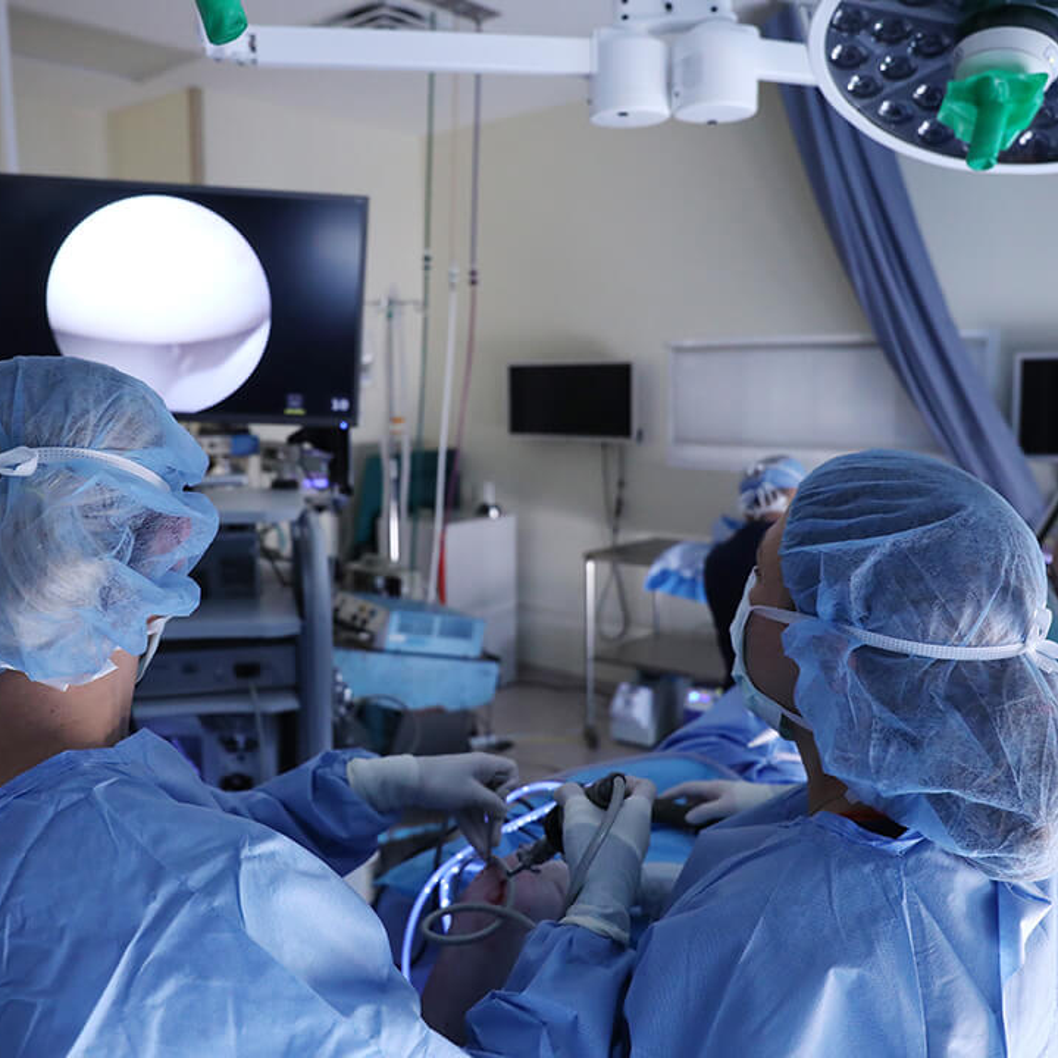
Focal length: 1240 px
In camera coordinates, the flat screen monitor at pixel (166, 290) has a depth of 1.722 m.
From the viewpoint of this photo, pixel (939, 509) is 0.952 m away.
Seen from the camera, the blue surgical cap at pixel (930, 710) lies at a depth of 0.927 m.
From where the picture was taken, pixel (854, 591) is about 0.950 m away.
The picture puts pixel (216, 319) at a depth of 1.750 m.
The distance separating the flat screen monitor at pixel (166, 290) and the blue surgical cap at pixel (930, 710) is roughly 1.201 m.
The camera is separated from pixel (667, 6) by 1.157 m.
